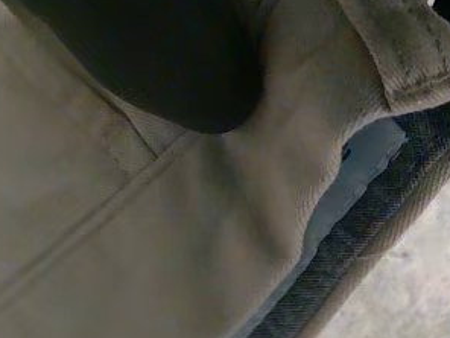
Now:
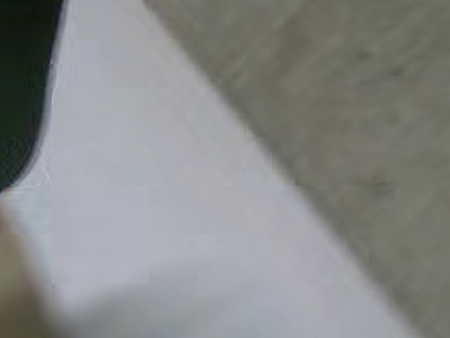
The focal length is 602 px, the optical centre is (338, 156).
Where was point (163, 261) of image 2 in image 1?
out of view
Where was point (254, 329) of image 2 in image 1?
out of view
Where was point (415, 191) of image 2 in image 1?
out of view
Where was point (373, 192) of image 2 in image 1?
out of view
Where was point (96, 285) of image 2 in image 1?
out of view
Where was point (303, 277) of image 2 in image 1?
out of view
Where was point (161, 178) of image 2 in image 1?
out of view
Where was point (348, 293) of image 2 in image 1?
out of view
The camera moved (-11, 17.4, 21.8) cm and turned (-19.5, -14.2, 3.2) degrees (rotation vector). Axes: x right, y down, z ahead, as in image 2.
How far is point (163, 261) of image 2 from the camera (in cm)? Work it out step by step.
Match in image 1: out of view, so can't triangulate
Depth ≈ 37.3 cm
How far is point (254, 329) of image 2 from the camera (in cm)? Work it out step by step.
Match in image 1: out of view, so can't triangulate
Depth ≈ 39.8 cm
